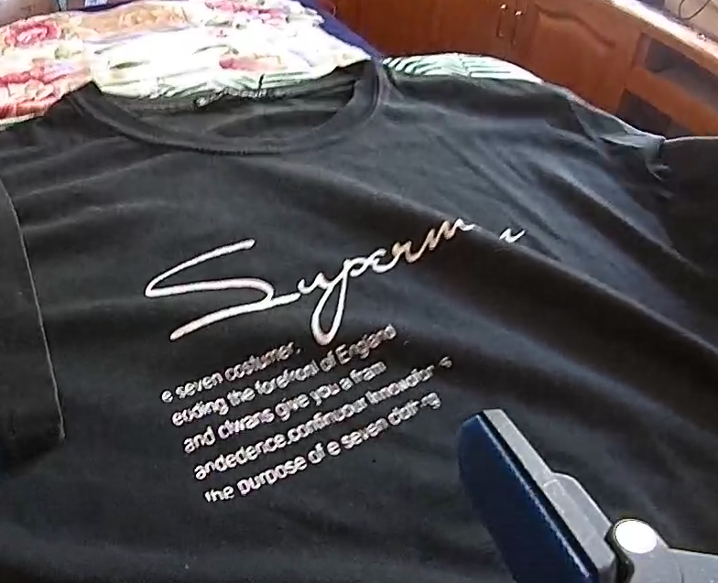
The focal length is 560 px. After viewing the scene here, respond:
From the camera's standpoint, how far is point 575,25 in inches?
48.43

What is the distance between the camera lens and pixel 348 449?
0.18 meters

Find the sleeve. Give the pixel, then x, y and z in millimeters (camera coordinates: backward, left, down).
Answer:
[695, 159], at (-347, -247, -86)

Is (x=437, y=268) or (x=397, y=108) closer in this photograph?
(x=437, y=268)

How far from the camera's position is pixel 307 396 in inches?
7.51

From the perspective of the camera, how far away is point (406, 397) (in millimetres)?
198

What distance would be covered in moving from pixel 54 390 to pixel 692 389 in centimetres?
25.7

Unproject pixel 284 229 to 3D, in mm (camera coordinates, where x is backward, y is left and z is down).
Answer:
(-251, 33, -28)

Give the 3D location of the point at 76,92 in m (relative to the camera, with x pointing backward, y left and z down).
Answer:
(-0.296, 0.166, -0.121)

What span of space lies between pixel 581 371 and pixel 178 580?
0.551 feet

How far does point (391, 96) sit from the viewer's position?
367 millimetres

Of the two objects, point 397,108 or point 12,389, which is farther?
point 397,108

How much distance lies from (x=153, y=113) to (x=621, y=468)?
11.93 inches

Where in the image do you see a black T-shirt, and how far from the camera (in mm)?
[283,214], 258 mm

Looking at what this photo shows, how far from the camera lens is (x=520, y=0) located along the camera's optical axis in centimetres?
132.5

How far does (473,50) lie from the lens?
59.46 inches

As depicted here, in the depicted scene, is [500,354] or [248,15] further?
[248,15]

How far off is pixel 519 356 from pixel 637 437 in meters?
0.06

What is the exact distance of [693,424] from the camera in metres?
0.21
